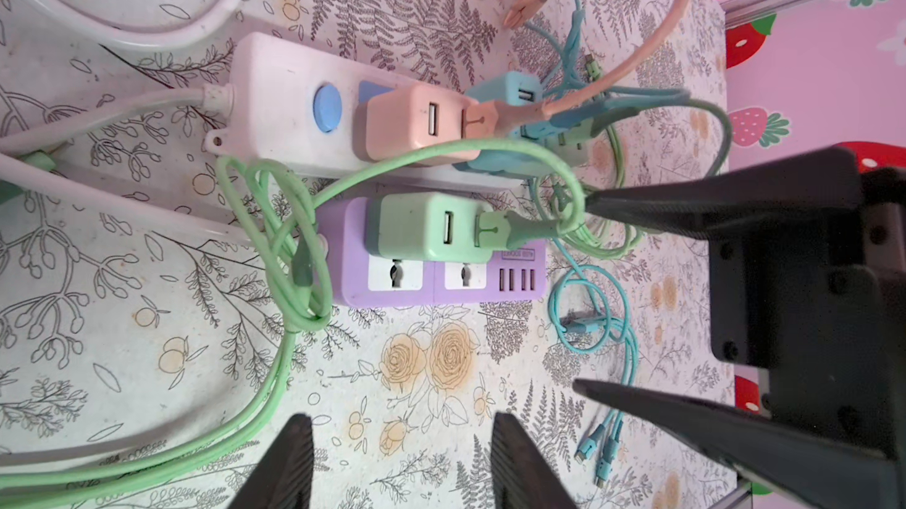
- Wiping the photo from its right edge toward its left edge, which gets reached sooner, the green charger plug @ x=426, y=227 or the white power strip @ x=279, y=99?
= the green charger plug
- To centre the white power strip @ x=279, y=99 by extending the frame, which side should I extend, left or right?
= left
